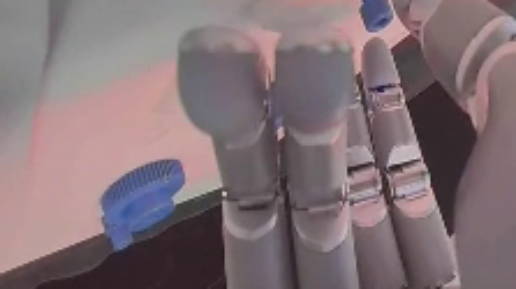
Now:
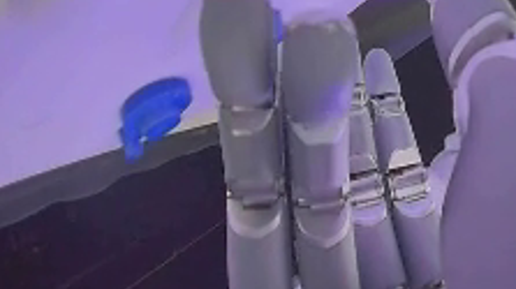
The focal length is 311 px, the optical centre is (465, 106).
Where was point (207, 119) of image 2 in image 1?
[201, 190]
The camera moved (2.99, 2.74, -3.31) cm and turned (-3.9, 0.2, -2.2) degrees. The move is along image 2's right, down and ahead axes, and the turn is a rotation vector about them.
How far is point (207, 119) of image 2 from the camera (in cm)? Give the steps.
Match in image 1: (201, 190)
Lens distortion: too large to triangulate
Estimated depth ~ 28.1 cm
